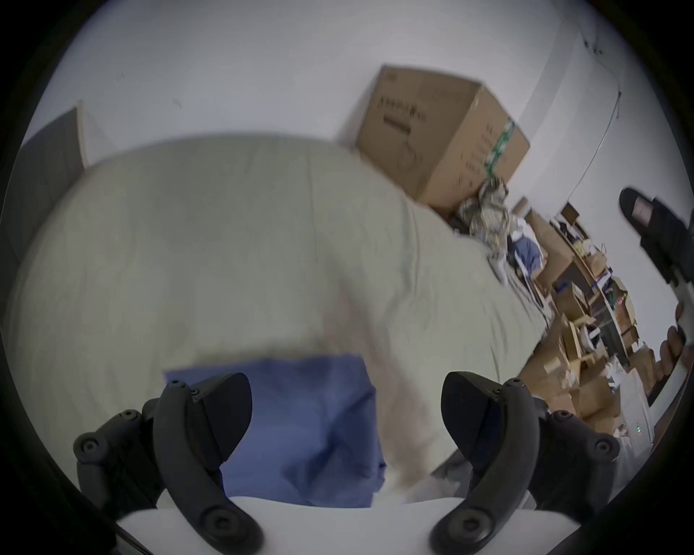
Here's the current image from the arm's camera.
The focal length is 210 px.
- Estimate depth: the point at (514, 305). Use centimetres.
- 48.6 cm
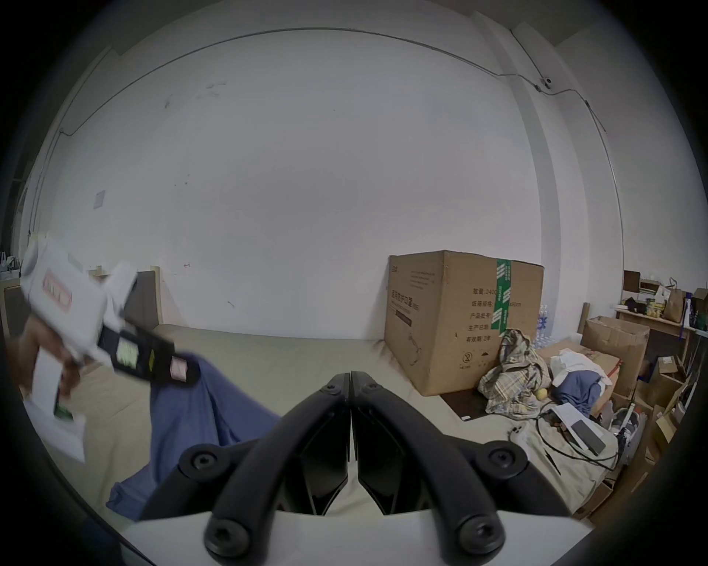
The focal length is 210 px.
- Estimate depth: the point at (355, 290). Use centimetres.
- 118.0 cm
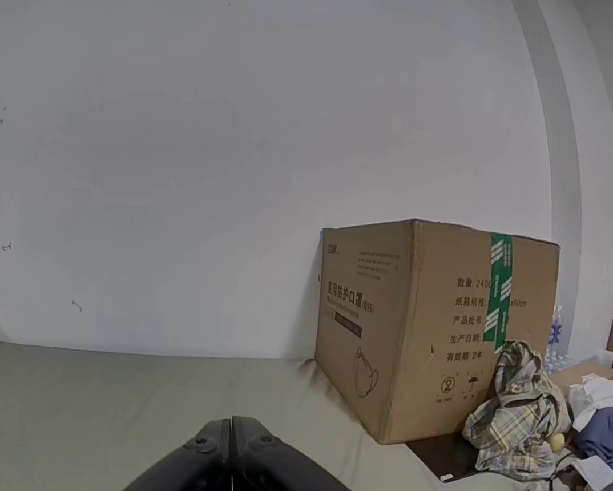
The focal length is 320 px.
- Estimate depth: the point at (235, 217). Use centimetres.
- 113.1 cm
